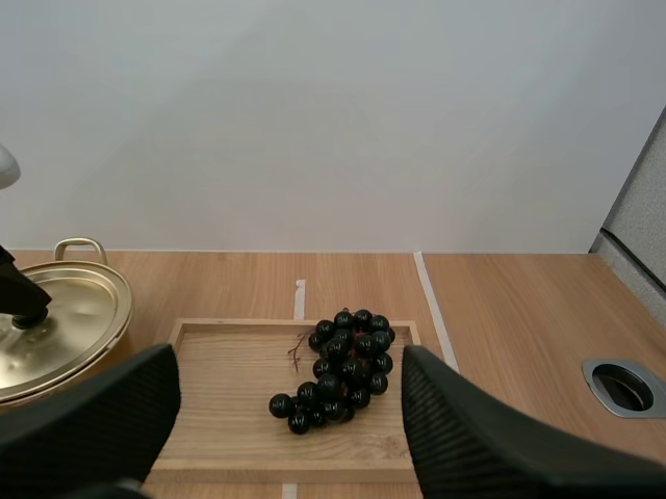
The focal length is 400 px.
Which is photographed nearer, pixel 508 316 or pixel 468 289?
pixel 508 316

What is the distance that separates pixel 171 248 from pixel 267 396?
0.930 feet

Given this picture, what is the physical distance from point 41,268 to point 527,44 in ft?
1.830

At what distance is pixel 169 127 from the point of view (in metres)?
0.454

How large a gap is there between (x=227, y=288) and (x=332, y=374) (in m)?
0.222

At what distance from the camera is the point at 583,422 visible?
0.378 metres

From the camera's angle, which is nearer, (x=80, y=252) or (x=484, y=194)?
(x=484, y=194)

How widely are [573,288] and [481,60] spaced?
31.6 cm

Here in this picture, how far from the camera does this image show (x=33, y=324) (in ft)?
1.161

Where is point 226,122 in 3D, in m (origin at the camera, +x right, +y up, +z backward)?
(-0.123, 0.148, -0.452)

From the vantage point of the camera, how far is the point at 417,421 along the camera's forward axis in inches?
3.84

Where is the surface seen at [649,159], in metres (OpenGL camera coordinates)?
(0.389, 0.117, -0.494)

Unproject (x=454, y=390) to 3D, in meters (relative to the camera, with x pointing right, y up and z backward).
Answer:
(0.025, -0.029, -0.084)

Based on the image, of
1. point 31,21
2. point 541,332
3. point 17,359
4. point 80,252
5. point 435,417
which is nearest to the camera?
point 435,417

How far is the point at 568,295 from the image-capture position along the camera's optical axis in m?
0.517

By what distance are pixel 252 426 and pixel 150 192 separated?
1.042 ft

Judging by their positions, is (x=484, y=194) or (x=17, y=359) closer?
(x=17, y=359)

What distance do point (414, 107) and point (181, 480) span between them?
0.427 meters

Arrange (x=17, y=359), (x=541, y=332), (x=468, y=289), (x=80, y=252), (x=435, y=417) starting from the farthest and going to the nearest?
(x=80, y=252) > (x=468, y=289) > (x=541, y=332) > (x=17, y=359) > (x=435, y=417)

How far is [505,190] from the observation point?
52.0cm

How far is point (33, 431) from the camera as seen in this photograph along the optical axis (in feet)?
0.208

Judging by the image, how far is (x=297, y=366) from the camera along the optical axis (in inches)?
16.20

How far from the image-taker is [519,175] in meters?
0.507
